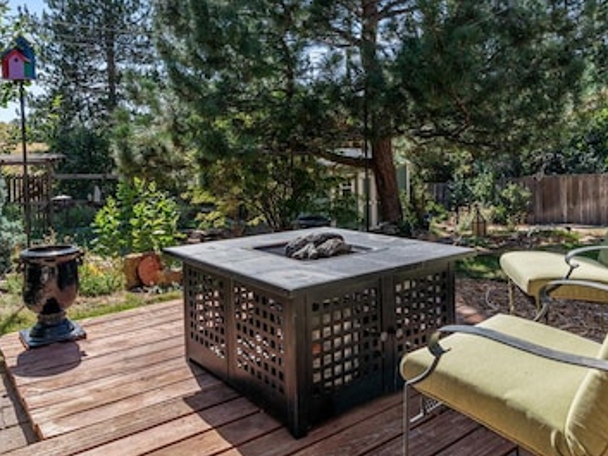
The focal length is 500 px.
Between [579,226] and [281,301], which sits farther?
[579,226]

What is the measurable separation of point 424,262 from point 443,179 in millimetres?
10194

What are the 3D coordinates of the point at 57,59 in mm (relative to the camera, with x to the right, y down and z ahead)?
(-7517, -5172, 14737)

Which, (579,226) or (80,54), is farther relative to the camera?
(80,54)

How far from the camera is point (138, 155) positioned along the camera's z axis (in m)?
5.52

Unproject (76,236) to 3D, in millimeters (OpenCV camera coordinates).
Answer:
(-4219, 126, 9325)

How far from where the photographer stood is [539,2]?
173 inches

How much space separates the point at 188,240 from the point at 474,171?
287 inches

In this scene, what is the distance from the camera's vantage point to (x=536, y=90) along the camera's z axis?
14.9 ft

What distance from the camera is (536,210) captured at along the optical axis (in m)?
10.6

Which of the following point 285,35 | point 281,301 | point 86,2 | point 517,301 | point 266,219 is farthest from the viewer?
point 86,2

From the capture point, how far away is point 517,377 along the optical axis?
1.48m

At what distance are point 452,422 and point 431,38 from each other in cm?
312

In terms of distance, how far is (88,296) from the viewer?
178 inches

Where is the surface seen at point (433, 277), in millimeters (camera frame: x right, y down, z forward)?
(628, 232, 2493)

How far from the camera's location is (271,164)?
18.6 ft

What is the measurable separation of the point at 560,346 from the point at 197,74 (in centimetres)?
431

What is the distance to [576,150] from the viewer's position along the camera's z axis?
12645 millimetres

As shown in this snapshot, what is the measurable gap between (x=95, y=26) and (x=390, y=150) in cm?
1203

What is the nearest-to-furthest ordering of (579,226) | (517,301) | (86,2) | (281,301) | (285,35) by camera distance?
(281,301) < (517,301) < (285,35) < (579,226) < (86,2)

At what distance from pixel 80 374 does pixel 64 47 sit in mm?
14782

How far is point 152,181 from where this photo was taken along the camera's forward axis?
228 inches

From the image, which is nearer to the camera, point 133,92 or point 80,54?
point 133,92
